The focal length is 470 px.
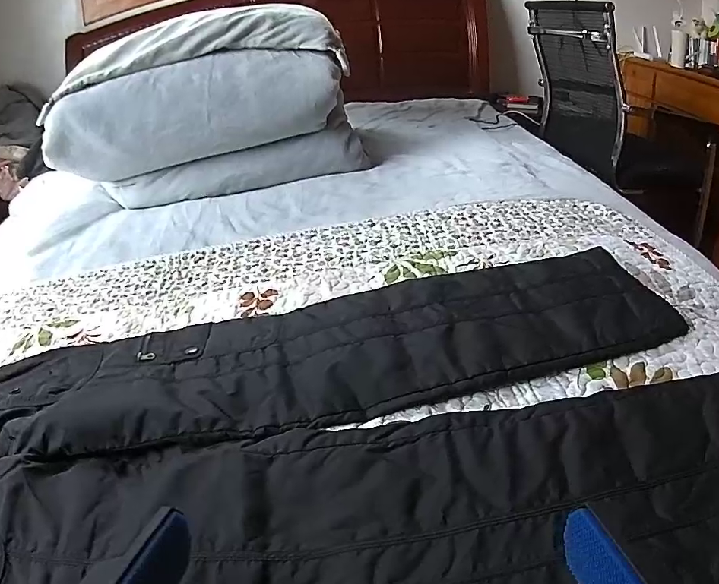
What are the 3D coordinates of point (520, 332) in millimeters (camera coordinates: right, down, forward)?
(166, 38, 461)

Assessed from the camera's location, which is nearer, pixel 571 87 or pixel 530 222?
pixel 530 222

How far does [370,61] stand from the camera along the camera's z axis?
6.155ft

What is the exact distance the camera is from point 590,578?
0.088 metres

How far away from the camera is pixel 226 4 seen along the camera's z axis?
5.632ft

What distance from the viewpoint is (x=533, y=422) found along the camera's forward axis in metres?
0.359

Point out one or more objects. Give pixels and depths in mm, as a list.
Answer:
- black chair (591, 78): 1270 mm

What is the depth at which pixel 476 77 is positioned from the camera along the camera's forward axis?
6.364 ft

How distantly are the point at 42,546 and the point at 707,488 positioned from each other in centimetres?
53.1

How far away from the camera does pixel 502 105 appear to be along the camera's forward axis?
6.219 feet

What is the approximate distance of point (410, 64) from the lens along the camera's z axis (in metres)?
1.897

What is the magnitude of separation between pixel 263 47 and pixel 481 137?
0.656 metres

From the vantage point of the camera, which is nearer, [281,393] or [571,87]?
[281,393]

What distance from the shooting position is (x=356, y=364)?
44.5cm

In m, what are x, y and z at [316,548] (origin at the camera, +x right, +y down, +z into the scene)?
(-0.031, 0.174, 0.283)

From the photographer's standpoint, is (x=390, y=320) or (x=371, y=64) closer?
(x=390, y=320)

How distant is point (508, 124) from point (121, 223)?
1239 millimetres

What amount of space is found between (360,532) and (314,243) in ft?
1.757
